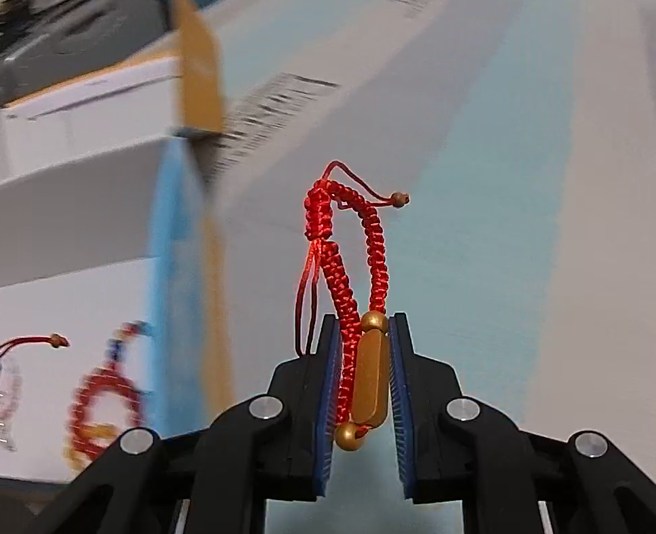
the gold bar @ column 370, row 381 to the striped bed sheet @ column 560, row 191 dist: 36 centimeters
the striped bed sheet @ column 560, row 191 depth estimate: 38 centimeters
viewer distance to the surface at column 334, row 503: 23 centimeters
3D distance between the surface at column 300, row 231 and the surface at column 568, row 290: 24 centimeters
